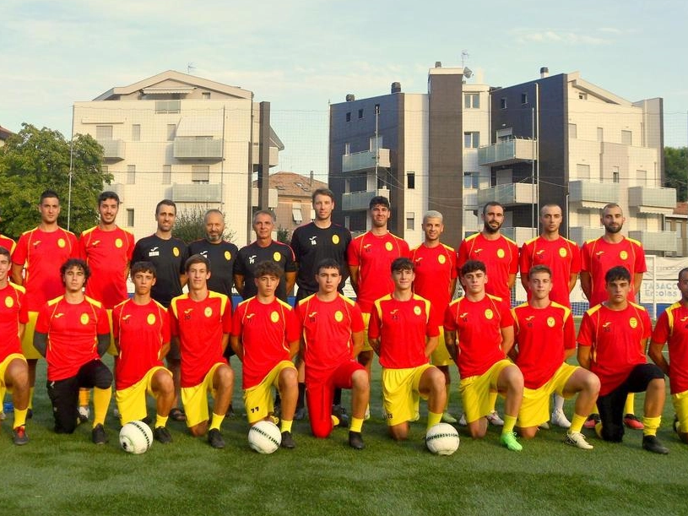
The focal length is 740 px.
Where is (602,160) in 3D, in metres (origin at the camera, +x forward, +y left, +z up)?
(35.37, -12.02, 4.57)

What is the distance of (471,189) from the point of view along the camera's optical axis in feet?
121

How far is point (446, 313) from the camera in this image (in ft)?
19.3

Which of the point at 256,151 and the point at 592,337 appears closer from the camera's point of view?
the point at 592,337

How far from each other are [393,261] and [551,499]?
2370 millimetres

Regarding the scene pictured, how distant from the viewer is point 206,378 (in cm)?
551

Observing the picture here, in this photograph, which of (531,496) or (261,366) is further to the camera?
(261,366)

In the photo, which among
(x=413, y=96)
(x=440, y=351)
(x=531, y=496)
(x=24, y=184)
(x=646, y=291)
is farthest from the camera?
(x=413, y=96)

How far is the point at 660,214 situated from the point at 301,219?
58.6 feet

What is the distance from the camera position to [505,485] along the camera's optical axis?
439cm

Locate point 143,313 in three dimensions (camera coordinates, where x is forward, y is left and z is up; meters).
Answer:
(5.47, 1.51, -0.42)

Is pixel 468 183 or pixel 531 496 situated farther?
pixel 468 183

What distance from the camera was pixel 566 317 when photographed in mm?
5808

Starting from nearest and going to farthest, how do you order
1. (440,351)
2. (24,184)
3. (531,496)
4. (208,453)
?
1. (531,496)
2. (208,453)
3. (440,351)
4. (24,184)

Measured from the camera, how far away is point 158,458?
15.6 ft

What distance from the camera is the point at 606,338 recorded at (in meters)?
5.76

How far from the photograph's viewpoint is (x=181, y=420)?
19.9 ft

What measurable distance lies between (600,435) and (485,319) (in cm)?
125

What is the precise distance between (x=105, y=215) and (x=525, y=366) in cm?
363

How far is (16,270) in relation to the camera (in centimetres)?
612

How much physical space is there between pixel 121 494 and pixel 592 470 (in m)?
2.91

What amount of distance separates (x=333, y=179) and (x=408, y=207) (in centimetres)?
583

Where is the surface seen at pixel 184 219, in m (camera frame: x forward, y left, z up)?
(31.07, 6.82, 1.63)
